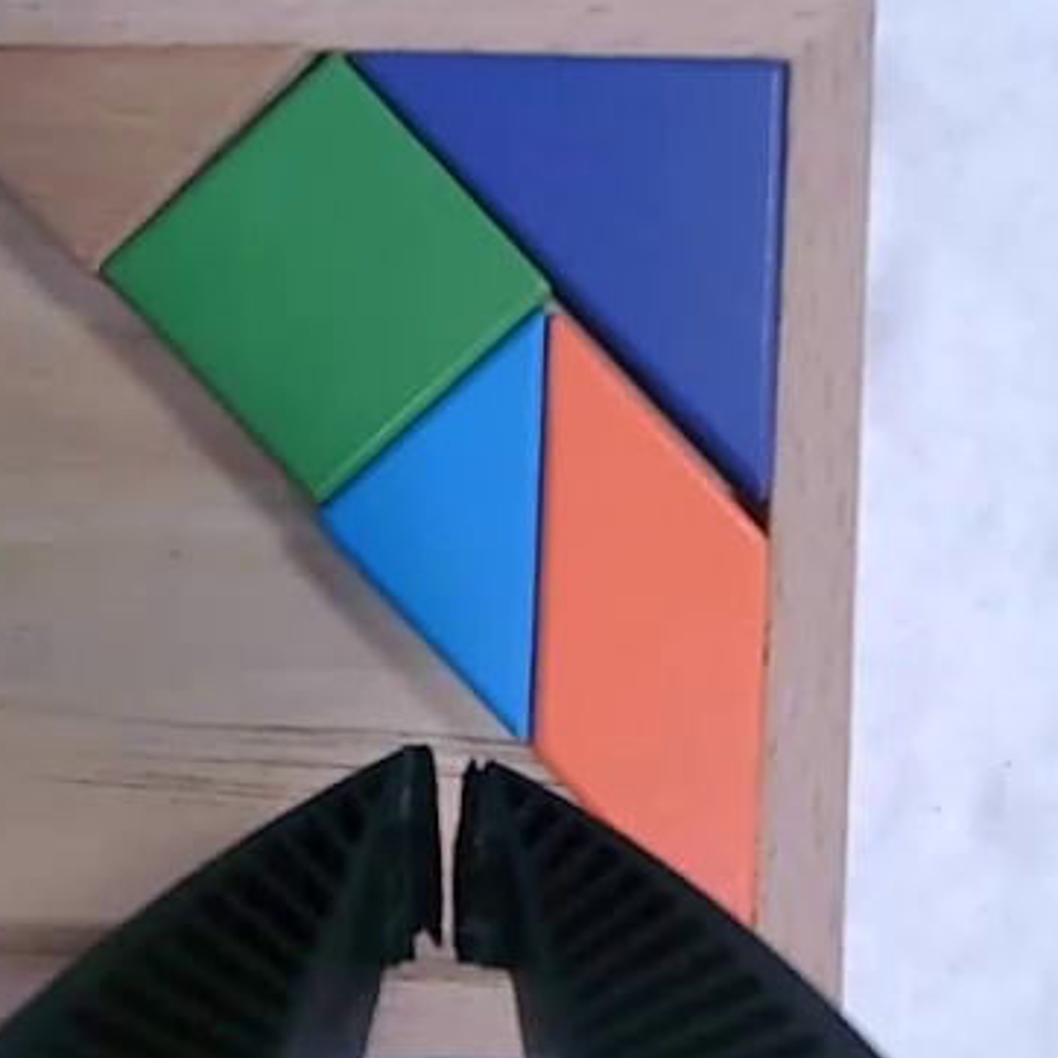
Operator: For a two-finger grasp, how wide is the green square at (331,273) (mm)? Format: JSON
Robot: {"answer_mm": 34}
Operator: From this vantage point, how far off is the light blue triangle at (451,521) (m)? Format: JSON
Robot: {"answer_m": 0.141}
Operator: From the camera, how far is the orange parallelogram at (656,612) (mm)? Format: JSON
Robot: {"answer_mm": 142}
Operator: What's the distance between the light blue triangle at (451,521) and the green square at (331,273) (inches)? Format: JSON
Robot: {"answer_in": 1.2}
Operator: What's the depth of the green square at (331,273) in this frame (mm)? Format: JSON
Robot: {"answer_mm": 141}
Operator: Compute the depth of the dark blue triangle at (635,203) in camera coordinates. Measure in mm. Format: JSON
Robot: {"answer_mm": 141}
